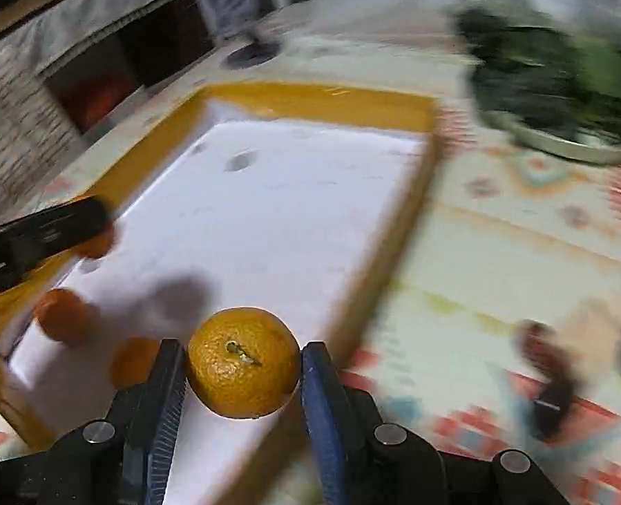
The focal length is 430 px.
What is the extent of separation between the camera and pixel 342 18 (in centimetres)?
46.7

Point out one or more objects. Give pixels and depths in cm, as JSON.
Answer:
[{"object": "patterned worktop", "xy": [590, 263], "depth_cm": 21.9}, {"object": "stem-up mandarin", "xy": [243, 372], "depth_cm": 10.7}]

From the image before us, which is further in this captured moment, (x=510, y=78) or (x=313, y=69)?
(x=313, y=69)

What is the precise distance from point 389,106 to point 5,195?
34.93 inches

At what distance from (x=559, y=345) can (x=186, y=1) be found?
1.689 m

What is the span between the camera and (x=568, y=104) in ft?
0.851

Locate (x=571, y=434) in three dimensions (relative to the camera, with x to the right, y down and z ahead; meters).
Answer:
(0.129, 0.085, 0.162)

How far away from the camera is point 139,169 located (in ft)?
1.116

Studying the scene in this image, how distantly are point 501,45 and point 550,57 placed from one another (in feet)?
0.185

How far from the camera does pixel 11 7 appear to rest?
891 mm

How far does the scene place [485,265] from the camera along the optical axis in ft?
0.777

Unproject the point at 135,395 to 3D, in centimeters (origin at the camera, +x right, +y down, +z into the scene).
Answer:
(-3.9, 3.4, 8.8)

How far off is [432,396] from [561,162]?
20.8 centimetres

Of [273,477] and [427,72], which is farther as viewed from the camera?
[427,72]

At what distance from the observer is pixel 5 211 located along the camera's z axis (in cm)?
78.7

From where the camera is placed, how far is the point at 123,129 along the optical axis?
46.1cm

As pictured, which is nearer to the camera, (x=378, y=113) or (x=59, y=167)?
(x=378, y=113)

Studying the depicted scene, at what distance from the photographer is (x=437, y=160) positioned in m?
0.294
